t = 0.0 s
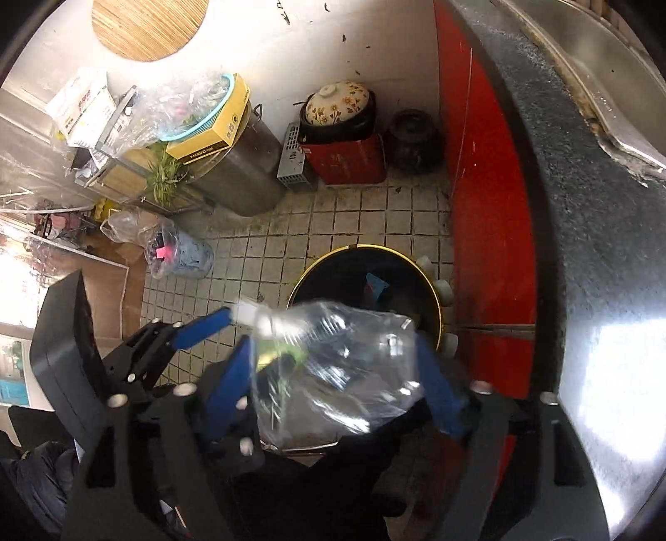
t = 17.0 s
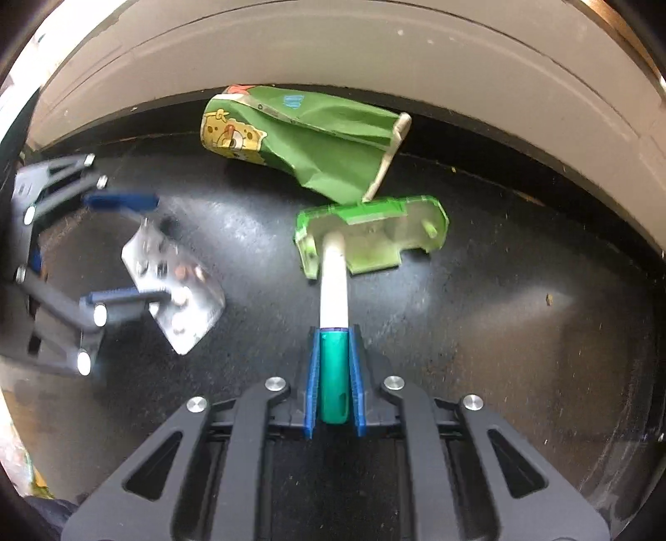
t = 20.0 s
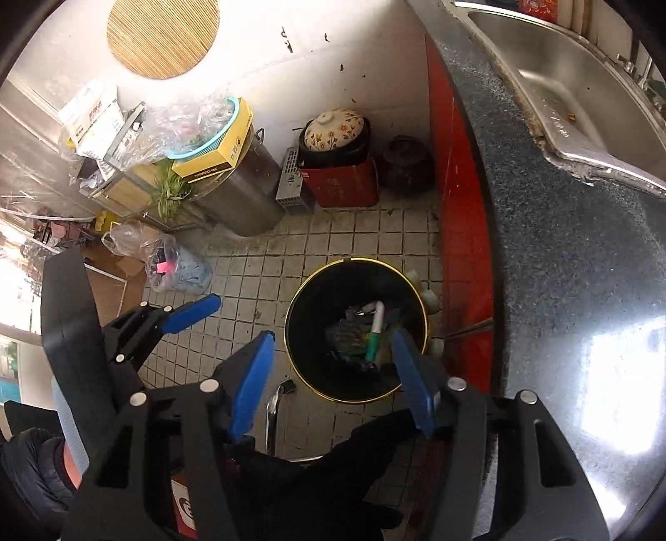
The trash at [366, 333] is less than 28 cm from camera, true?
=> no
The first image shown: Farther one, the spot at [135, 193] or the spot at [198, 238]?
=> the spot at [198, 238]
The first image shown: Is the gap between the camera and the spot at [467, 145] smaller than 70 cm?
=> yes
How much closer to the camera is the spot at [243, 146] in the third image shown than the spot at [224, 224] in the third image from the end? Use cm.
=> 28.8 cm
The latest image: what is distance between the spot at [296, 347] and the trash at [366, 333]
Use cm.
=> 15.8 cm
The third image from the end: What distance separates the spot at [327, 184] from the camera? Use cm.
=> 93.5 cm
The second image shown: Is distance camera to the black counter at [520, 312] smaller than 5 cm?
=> no
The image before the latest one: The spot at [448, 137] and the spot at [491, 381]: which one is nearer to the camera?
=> the spot at [491, 381]
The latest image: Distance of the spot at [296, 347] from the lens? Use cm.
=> 50.8 cm
